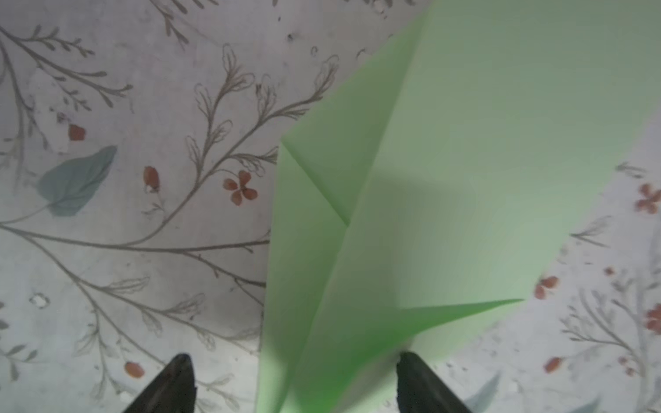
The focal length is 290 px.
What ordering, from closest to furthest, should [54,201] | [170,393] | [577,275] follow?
[170,393], [54,201], [577,275]

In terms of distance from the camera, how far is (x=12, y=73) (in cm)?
9.0

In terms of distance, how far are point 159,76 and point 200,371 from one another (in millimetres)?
107

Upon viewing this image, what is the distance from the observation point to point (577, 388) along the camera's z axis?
14.2 cm

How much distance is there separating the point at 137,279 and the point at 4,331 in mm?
54

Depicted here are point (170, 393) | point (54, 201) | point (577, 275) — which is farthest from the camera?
point (577, 275)

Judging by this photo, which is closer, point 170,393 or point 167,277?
point 170,393

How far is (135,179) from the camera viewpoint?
101 millimetres

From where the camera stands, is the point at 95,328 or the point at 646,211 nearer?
the point at 95,328

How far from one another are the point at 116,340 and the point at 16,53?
10.3 centimetres

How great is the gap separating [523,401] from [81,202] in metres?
0.20

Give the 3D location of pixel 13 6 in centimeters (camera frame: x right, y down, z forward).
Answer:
(-10.8, -6.4, 8.8)

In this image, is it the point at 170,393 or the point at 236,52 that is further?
the point at 236,52

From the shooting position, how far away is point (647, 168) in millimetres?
135

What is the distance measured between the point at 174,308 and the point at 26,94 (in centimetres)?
8.9

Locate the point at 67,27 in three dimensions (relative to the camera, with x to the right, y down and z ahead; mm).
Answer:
(-91, -58, 92)

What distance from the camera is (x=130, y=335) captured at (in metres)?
0.11

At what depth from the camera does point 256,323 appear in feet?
0.38

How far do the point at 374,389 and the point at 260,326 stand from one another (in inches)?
1.83

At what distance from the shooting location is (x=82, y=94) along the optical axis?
3.74 inches

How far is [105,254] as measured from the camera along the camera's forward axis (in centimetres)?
10.2

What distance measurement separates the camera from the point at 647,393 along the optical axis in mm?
148

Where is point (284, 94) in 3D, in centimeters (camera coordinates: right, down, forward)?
(-1.7, -3.9, 10.7)
